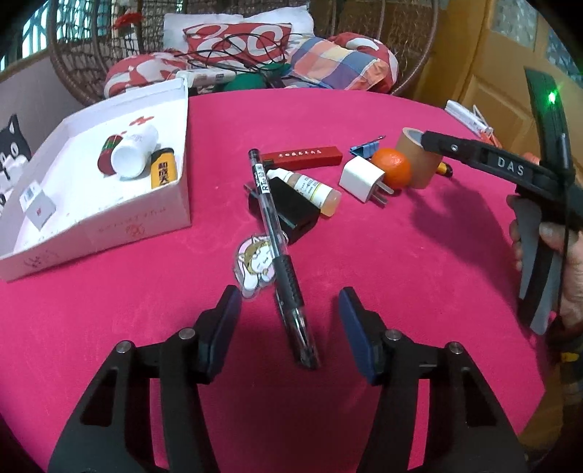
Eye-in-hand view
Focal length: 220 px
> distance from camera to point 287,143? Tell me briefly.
That's 22.6 cm.
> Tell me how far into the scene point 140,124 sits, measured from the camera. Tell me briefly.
Point 140,124 sits about 23.7 cm away.
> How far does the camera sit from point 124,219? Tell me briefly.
The depth is 11.6 cm.
